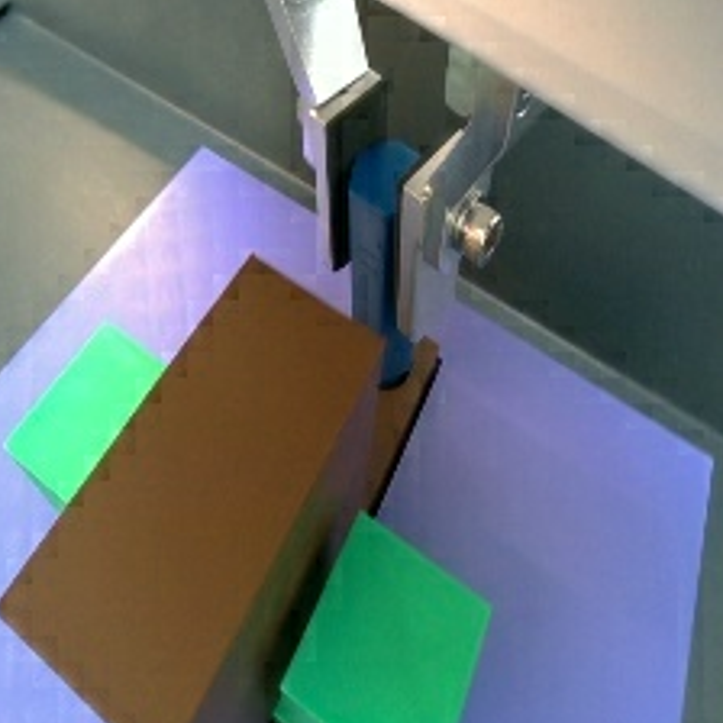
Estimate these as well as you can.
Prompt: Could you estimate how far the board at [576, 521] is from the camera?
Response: About 165 millimeters

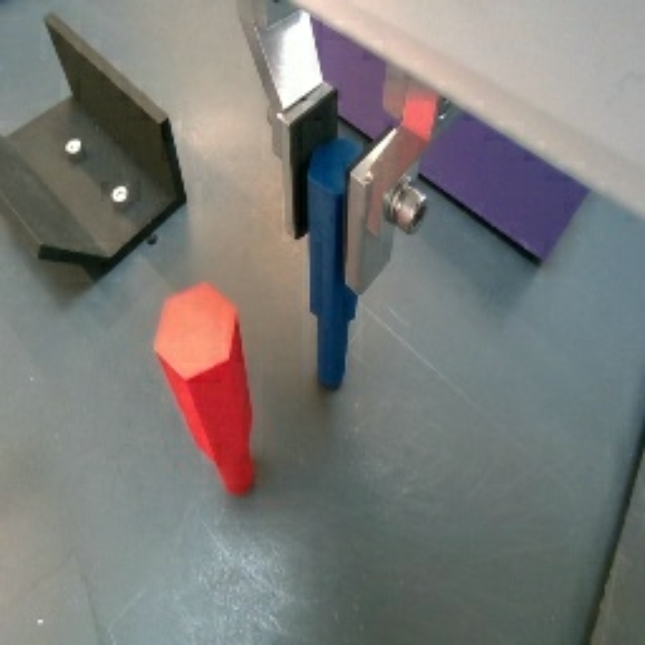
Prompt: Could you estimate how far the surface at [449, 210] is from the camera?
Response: About 267 millimeters

